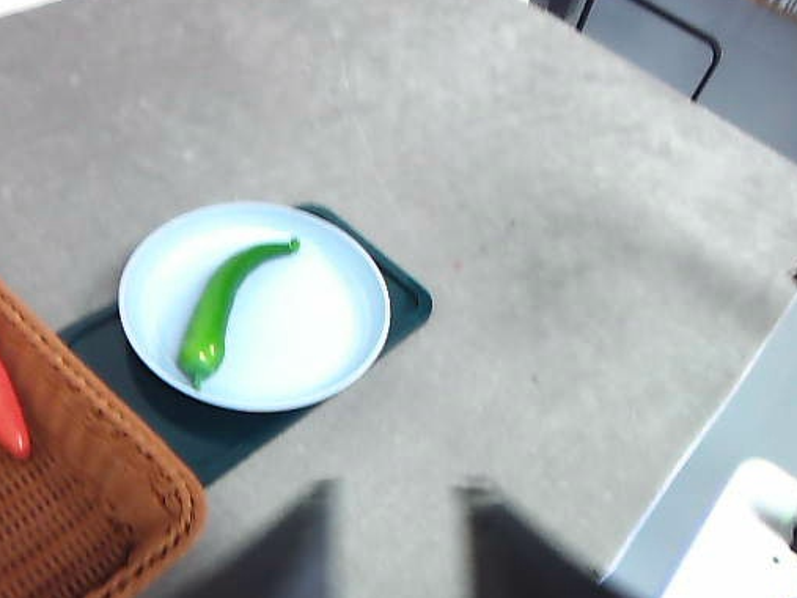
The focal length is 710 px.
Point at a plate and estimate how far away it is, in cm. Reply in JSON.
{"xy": [310, 315], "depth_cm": 57.9}
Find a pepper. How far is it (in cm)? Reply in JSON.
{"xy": [202, 354], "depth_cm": 51.0}
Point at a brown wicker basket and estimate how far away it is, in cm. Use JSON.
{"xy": [5, 548], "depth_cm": 42.1}
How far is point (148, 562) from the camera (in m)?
0.382
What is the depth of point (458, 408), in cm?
55.8
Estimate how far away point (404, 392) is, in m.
0.558
